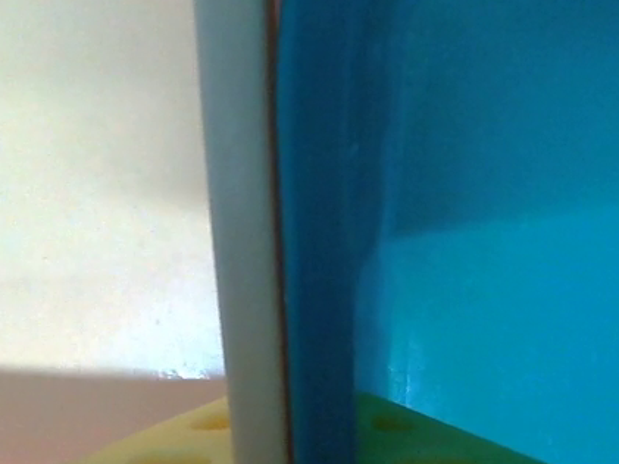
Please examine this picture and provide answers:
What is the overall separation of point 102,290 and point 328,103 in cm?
9.2

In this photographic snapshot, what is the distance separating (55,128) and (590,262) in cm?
11.5

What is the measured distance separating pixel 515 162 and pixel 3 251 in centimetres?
11.4

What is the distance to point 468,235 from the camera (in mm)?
117

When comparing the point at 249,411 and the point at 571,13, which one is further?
the point at 571,13

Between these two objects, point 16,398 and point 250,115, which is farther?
point 16,398

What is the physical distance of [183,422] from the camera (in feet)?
0.260

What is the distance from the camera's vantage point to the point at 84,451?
15.1cm

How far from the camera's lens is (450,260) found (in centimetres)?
11.9

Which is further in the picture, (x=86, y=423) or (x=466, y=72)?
(x=86, y=423)

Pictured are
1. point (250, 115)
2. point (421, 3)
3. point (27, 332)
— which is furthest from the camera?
point (27, 332)

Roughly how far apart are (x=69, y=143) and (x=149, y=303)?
0.040 metres

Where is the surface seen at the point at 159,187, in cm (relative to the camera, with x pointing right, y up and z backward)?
(-3.2, 1.0, -12.3)

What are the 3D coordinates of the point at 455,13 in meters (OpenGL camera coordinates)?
(0.026, 0.039, -0.103)

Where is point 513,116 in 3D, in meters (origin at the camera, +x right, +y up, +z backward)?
(0.039, 0.022, -0.109)

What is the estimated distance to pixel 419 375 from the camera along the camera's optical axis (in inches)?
5.05

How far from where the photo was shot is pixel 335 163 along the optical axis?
6.2cm

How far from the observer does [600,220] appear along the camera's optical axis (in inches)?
4.57

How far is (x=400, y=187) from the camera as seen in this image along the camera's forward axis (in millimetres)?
114

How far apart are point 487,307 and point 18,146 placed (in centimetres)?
10.6

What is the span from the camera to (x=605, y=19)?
0.103 metres

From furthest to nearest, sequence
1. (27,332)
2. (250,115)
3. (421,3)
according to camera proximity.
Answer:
(27,332)
(421,3)
(250,115)
